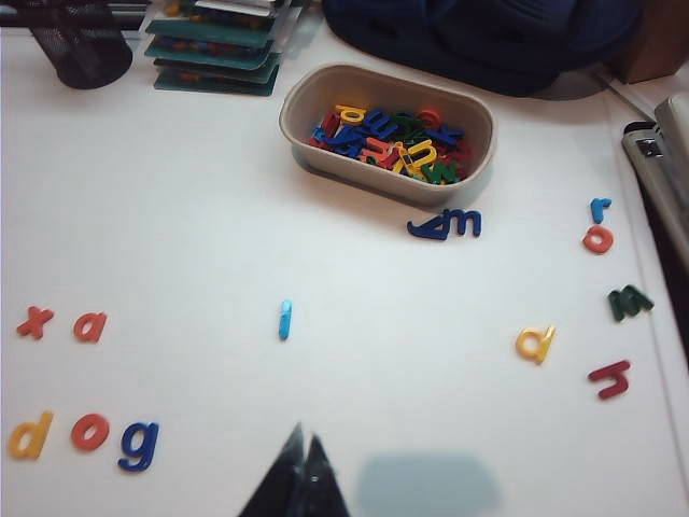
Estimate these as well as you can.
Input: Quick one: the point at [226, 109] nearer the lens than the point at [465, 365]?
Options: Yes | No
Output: No
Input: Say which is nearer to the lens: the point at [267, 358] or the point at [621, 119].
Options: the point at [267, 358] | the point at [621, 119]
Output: the point at [267, 358]
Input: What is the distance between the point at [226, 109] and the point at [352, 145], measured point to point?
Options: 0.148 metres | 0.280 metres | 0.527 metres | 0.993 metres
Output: 0.148 metres
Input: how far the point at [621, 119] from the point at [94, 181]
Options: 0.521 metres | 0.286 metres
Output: 0.521 metres
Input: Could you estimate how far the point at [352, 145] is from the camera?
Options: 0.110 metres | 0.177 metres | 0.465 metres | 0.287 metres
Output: 0.465 metres
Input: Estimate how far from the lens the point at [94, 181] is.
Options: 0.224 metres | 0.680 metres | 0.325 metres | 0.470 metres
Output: 0.470 metres
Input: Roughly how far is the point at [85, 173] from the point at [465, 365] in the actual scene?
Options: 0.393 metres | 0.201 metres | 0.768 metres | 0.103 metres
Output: 0.393 metres
